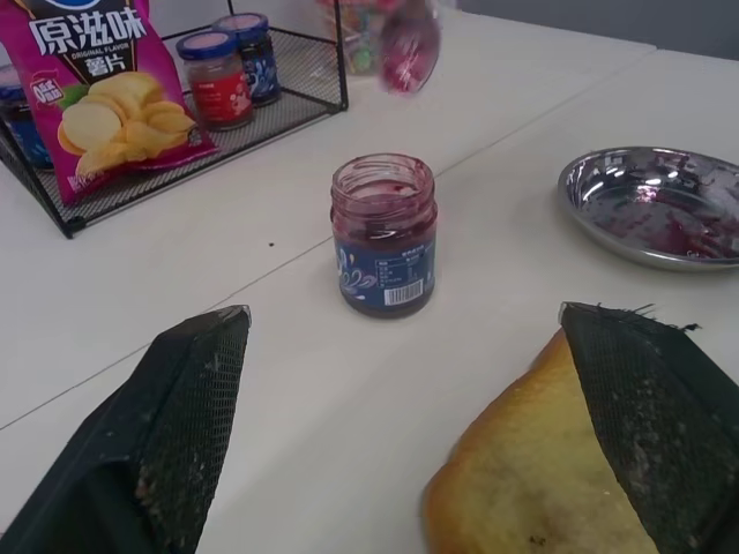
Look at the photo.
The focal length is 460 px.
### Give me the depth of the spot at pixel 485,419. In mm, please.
About 195 mm from the camera.

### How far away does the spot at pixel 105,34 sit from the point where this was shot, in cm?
It's roughly 33.0 cm from the lens.

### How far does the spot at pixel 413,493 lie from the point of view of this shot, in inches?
I'd estimate 7.6 in.

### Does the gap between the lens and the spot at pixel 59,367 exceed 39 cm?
No.

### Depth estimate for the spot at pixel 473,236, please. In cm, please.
It's 32.2 cm away.

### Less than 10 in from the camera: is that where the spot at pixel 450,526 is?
Yes.

